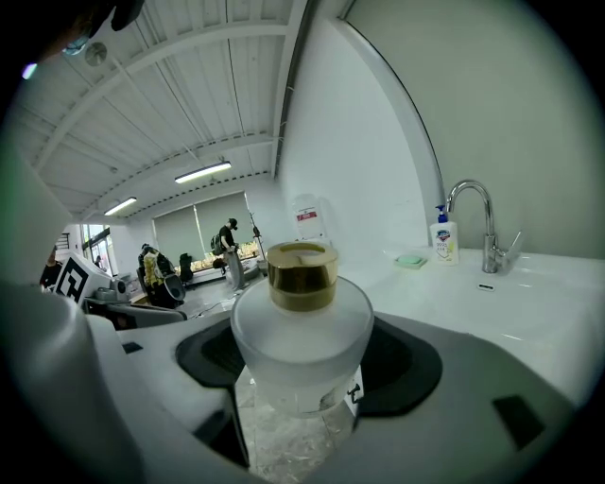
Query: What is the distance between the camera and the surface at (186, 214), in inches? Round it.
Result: 142 in
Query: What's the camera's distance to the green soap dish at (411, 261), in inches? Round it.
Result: 19 in
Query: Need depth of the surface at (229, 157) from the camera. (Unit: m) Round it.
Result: 2.70 m
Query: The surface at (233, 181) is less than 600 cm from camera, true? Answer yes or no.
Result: yes
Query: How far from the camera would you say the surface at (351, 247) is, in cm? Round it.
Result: 110 cm
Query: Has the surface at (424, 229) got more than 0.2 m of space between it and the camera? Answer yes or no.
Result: yes
